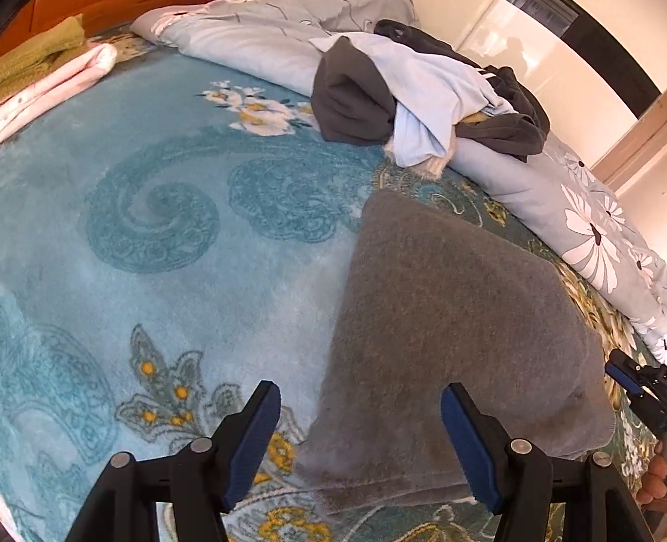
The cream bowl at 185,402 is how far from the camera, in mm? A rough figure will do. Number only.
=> cream bowl not found
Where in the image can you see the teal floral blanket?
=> 168,275
